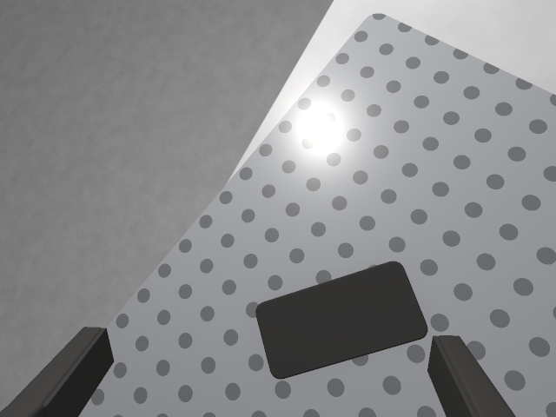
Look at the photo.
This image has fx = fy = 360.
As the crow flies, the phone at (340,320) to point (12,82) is 221.3 cm.
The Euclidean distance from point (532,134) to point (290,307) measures 27.9 cm.
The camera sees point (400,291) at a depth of 32.2 cm.
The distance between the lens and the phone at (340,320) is 32.7 cm.
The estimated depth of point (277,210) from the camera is 37.7 cm.
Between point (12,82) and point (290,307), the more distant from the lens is point (12,82).
